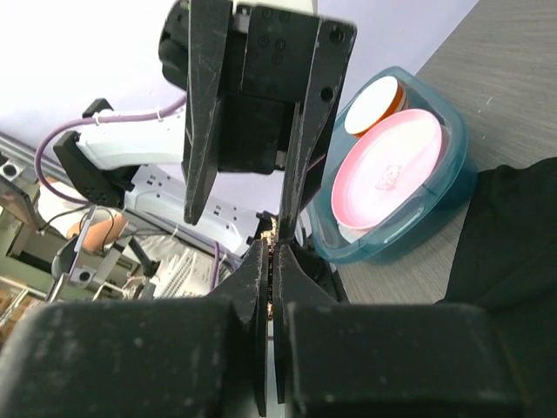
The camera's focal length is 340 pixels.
real distance the spot at pixel <503, 27> to the spot at pixel <262, 163> (centimeters): 53.0
the spot at pixel <70, 105> camera distance (centimeters): 72.2
the spot at pixel <537, 239> z distance from camera (centimeters): 31.3
range delta the spot at pixel <503, 27> minus the spot at pixel <262, 163> (centimeters): 29.5
